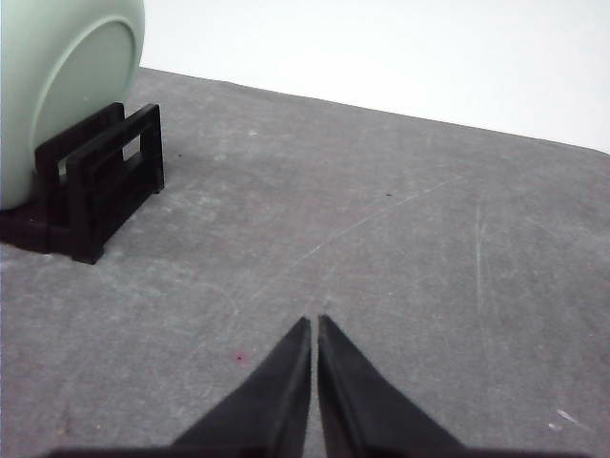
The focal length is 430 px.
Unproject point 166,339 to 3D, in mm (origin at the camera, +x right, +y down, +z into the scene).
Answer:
(-88, 67, 259)

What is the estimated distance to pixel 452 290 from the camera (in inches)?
13.27

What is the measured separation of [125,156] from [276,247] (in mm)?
199

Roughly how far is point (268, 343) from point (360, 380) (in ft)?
0.619

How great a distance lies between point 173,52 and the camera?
2.254 feet

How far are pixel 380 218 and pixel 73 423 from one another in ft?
0.956

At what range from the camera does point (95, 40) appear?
0.270 meters

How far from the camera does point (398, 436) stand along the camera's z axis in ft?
0.225

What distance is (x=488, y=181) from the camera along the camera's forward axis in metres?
0.525

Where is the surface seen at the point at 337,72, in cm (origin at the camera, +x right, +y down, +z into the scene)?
(3.8, -24.3, 67.5)

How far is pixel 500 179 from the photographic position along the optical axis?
53.3 cm

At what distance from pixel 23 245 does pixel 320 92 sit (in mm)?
502

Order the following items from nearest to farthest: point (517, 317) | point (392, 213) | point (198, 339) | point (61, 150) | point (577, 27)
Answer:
point (198, 339) < point (61, 150) < point (517, 317) < point (392, 213) < point (577, 27)

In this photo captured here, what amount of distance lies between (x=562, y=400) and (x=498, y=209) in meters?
0.242

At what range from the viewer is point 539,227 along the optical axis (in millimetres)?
445

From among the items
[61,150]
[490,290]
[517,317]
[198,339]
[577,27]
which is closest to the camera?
[198,339]

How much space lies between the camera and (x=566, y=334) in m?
0.313

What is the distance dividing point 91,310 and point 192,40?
53.2 cm

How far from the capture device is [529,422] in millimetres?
247

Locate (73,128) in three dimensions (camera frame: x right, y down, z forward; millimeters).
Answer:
(-166, -69, 300)

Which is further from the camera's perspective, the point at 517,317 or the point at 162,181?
the point at 162,181

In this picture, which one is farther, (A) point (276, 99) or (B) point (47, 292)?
(A) point (276, 99)

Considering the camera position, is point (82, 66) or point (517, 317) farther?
point (517, 317)
